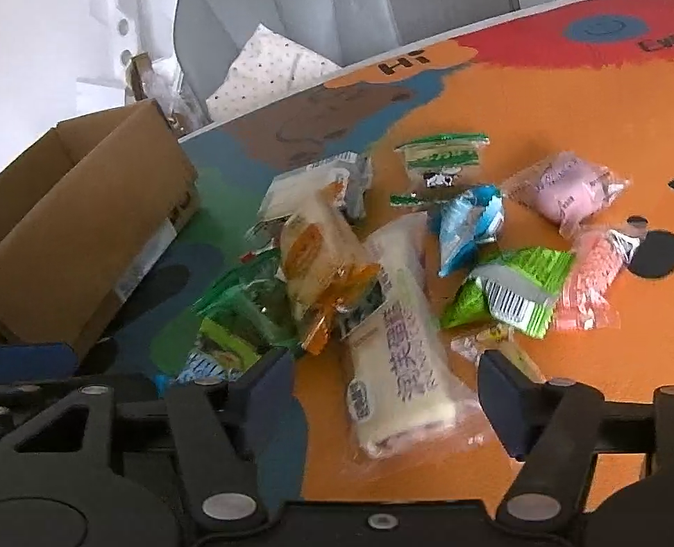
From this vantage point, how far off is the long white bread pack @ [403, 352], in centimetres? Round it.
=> Approximately 20 centimetres.
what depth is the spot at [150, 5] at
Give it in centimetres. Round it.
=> 163 centimetres, roughly.
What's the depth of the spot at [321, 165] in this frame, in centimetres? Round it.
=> 34 centimetres from the camera.
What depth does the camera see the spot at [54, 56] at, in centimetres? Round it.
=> It's 168 centimetres away.
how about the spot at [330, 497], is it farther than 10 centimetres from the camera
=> yes
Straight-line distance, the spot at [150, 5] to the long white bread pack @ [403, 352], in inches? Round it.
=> Straight line: 74 inches.
